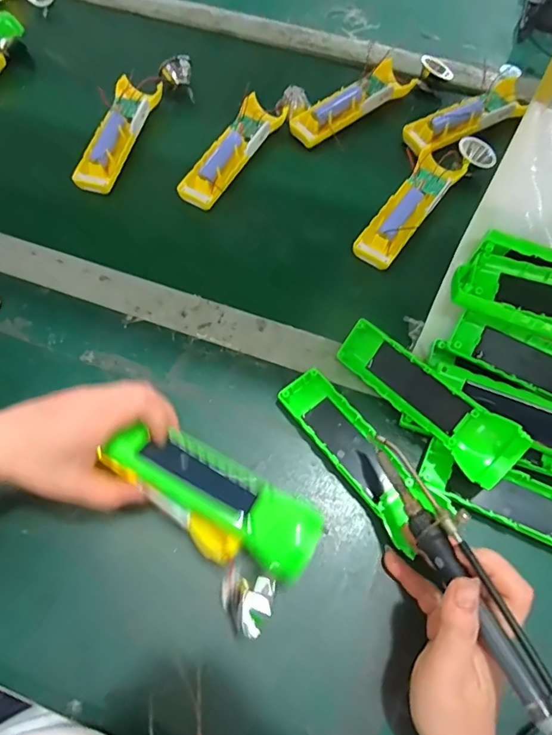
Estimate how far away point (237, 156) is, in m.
0.507
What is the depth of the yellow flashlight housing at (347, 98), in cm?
55.6
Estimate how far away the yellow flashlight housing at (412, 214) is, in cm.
48.8
